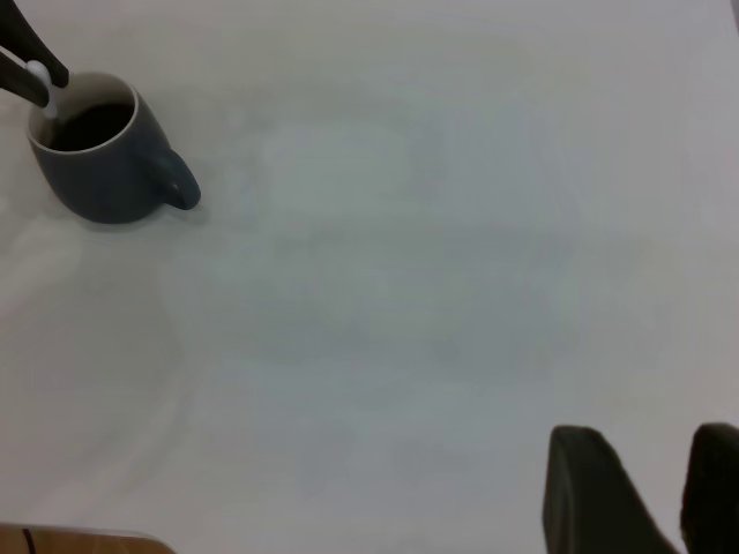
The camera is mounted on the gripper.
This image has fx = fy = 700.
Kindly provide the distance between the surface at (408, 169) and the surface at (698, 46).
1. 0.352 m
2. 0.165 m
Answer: 1.
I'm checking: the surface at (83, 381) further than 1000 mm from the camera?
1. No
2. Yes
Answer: 1.
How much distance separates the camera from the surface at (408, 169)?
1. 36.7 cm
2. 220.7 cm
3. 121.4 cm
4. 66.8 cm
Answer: 4.
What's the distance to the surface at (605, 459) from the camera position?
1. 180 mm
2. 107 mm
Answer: 2.
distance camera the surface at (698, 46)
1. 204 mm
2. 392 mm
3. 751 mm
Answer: 3.
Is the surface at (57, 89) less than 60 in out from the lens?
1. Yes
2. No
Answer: 1.
